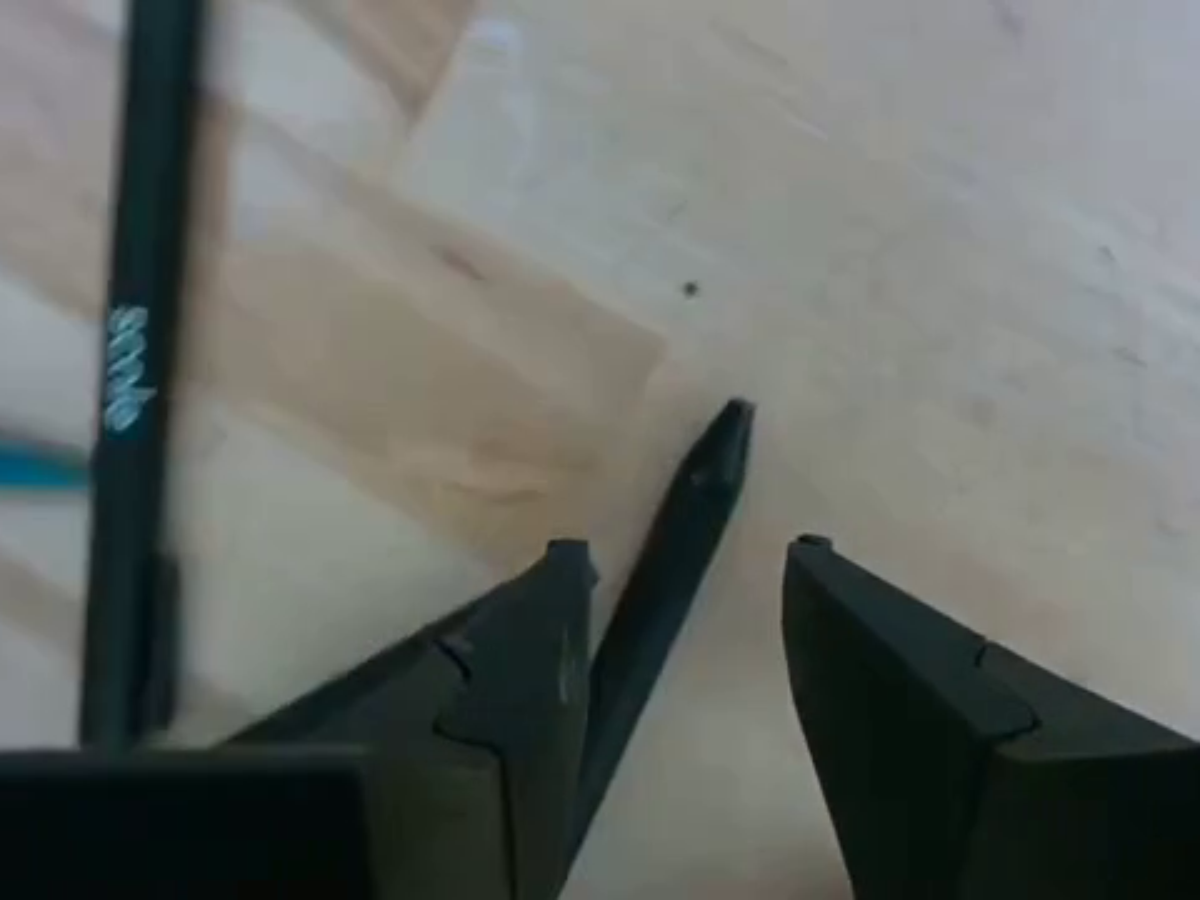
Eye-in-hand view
camera depth of the black pen: 0.118m
